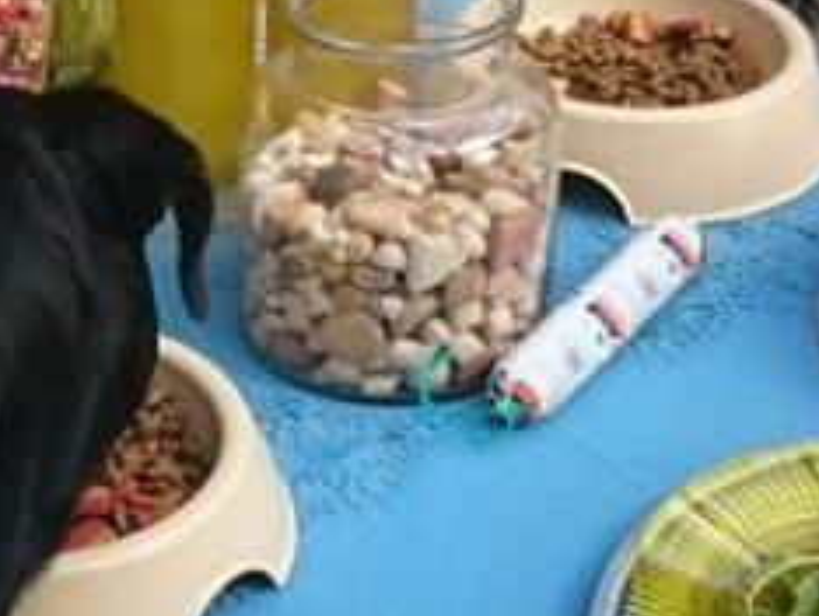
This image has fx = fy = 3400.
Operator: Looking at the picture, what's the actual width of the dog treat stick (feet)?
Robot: 0.1 ft
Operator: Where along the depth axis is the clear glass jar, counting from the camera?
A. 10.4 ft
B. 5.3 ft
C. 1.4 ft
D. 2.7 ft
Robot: B
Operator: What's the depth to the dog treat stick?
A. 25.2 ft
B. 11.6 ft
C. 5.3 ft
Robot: C
